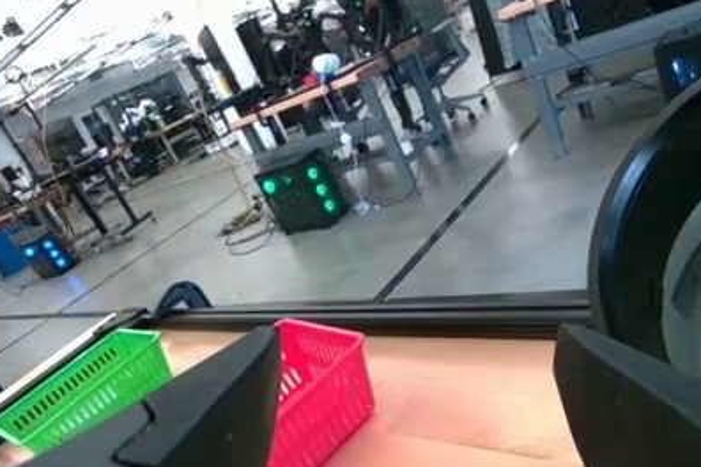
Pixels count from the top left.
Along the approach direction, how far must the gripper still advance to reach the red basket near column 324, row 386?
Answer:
about 21.7 centimetres
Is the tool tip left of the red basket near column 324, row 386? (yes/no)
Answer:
no
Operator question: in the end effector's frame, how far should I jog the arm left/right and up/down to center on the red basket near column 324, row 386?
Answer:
4.1 centimetres to the left; 15.3 centimetres down
